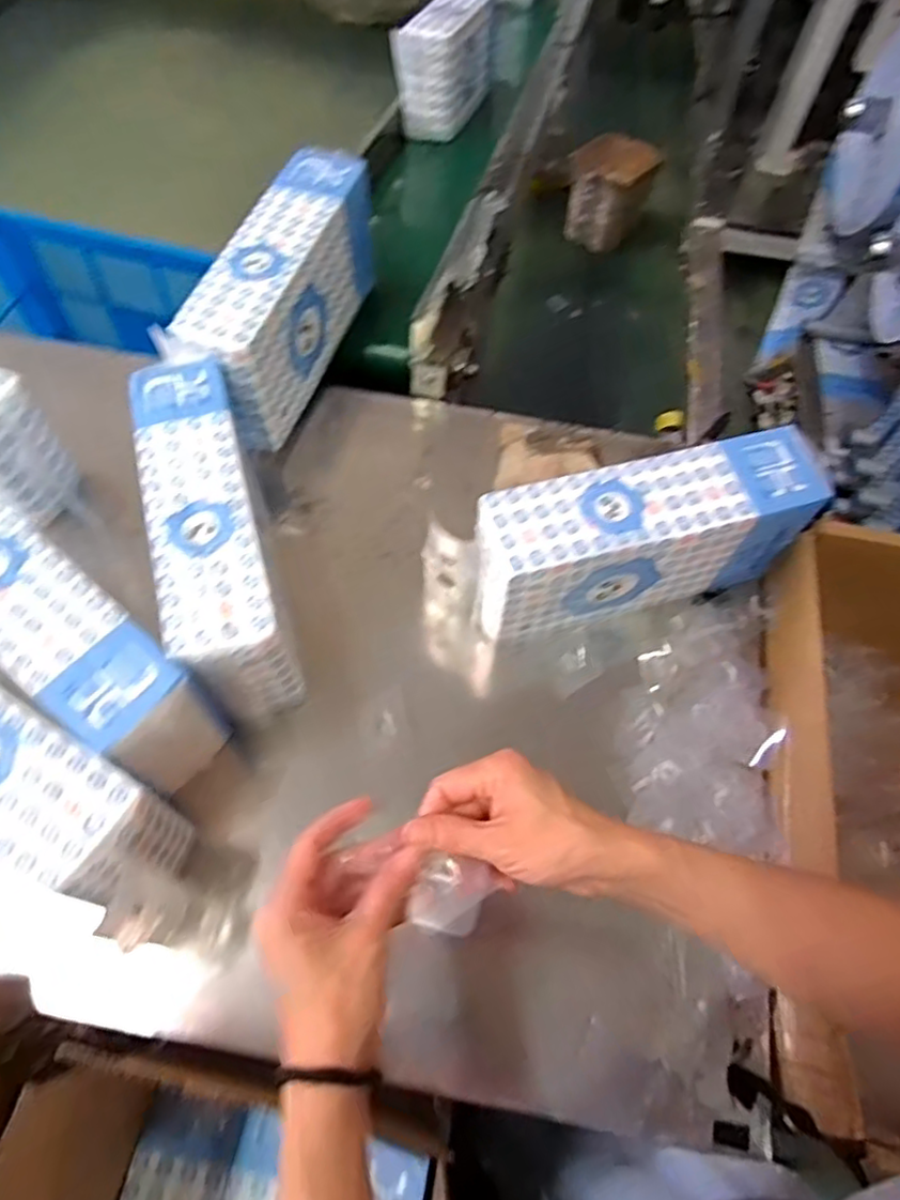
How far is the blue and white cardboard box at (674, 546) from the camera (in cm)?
70.6
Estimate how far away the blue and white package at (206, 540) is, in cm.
69.9
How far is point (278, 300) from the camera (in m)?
0.77
